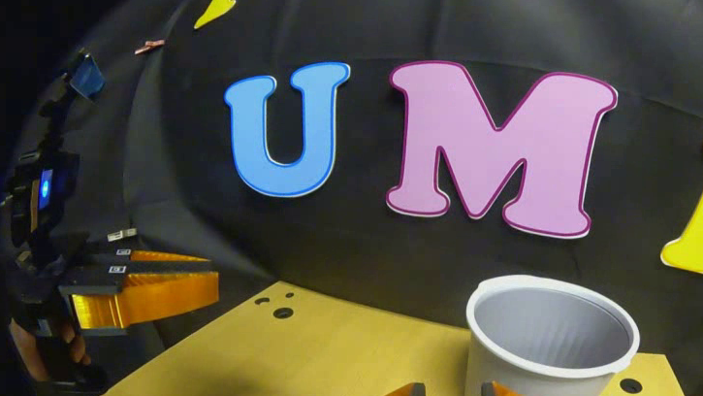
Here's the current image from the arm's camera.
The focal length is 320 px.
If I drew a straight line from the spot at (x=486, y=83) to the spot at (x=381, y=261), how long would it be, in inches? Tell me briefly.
About 17.0 inches.
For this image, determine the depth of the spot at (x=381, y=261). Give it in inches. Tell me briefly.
24.8 inches, roughly.
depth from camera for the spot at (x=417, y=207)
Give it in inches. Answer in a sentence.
It's 21.1 inches away.
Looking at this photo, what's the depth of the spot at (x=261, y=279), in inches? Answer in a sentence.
It's about 34.4 inches away.
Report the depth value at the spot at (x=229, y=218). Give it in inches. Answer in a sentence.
The depth is 33.2 inches.
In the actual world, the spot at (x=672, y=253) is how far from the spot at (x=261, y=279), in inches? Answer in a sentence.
I'd say 39.2 inches.
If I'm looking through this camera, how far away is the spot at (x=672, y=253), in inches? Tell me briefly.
Looks like 11.5 inches.
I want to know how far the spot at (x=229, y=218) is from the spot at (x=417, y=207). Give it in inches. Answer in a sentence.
It comes to 22.2 inches.
